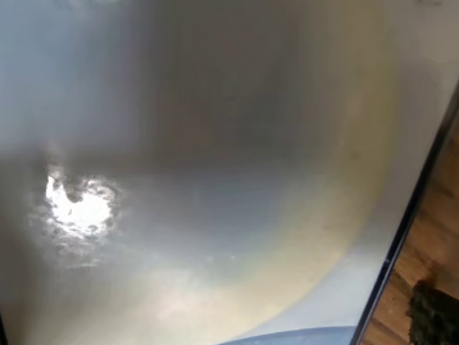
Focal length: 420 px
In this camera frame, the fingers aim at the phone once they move up.
